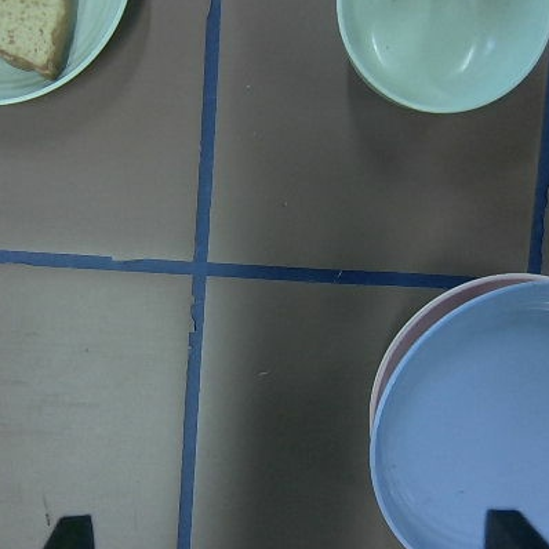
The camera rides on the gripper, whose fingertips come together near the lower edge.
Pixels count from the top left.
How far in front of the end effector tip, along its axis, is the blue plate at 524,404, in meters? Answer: 0.295 meters
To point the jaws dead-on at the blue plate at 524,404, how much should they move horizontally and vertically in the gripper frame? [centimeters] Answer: 19.6 centimeters to the right and 5.2 centimeters down
